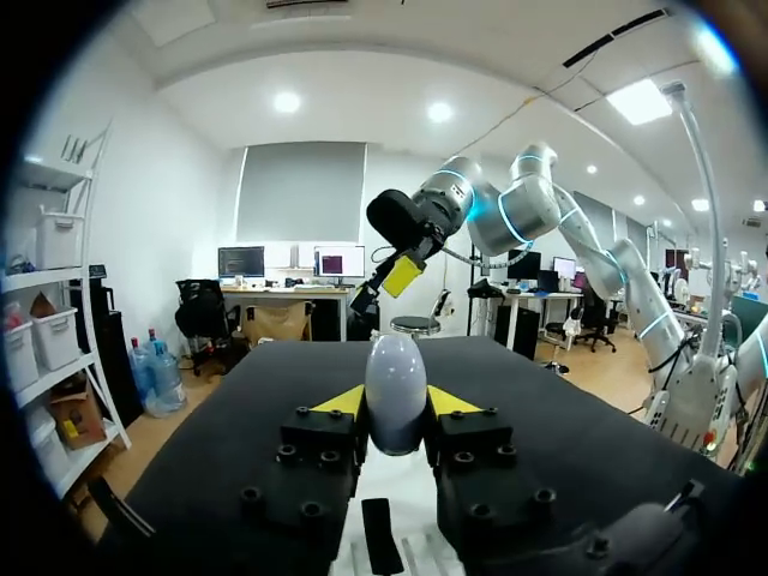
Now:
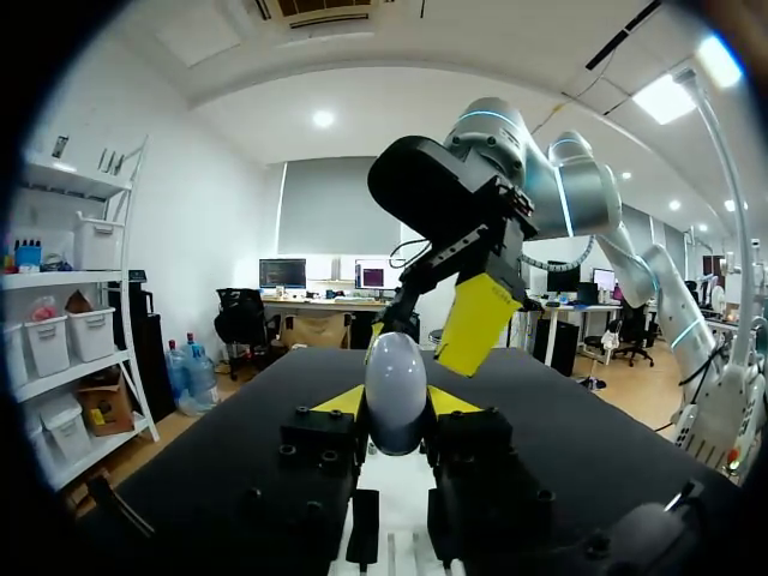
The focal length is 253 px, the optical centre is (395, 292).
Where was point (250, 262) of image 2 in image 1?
[207, 250]
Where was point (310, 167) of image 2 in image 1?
[272, 151]
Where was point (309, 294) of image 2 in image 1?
[268, 283]
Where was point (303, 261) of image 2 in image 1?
[261, 248]
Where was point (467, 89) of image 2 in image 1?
[438, 78]
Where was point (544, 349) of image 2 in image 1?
[505, 335]
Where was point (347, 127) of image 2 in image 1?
[313, 112]
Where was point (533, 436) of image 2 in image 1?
[517, 424]
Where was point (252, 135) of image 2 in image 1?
[215, 118]
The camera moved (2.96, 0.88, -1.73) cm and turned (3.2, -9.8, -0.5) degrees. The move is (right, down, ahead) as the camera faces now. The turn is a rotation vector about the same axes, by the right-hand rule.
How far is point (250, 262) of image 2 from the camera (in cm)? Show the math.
Same point in image 1: (207, 250)
Lens distortion: too large to triangulate
Depth ≈ 269.4 cm
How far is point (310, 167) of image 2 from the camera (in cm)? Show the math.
Same point in image 1: (272, 151)
Lens distortion: too large to triangulate
Depth ≈ 284.1 cm
